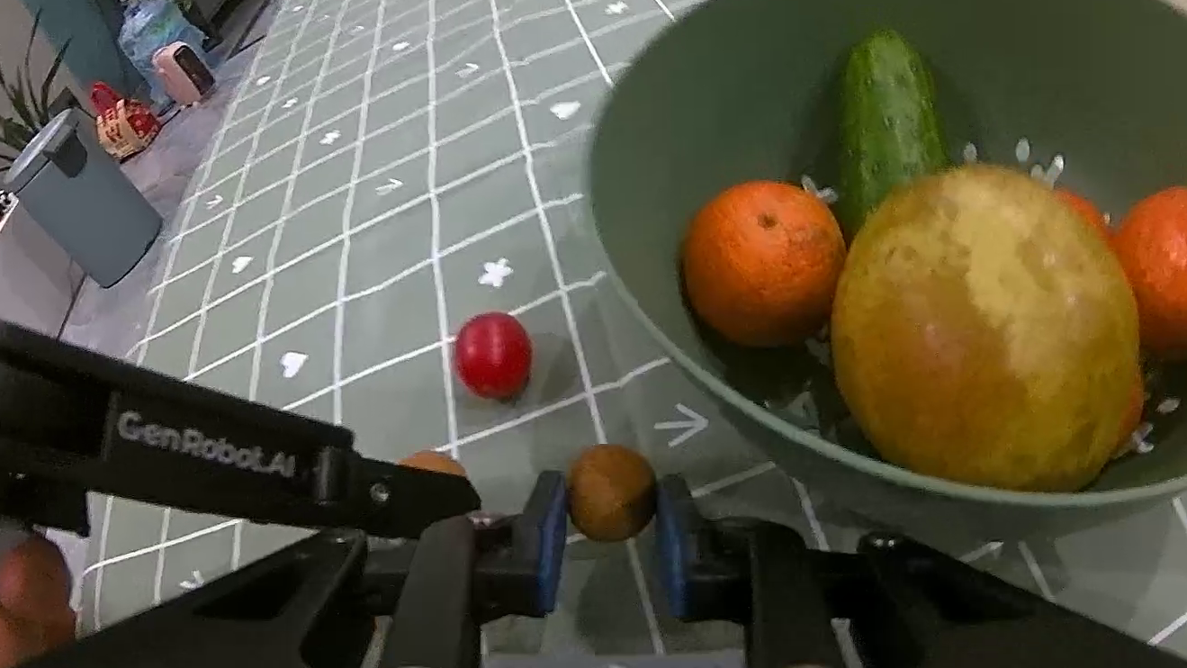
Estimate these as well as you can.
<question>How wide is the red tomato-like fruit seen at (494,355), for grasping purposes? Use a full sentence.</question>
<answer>The true width of the red tomato-like fruit seen at (494,355) is 28 millimetres.</answer>
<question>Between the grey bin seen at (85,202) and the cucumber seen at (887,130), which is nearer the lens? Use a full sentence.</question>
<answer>Between the grey bin seen at (85,202) and the cucumber seen at (887,130), the nearer to the camera turns out to be the cucumber.</answer>
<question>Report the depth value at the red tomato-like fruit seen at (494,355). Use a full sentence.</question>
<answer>The distance from the camera to the red tomato-like fruit seen at (494,355) is 213 millimetres.</answer>
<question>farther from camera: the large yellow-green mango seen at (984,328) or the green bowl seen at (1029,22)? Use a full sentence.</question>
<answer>Comparing the large yellow-green mango seen at (984,328) with the green bowl seen at (1029,22), the object at greater depth is the green bowl.</answer>
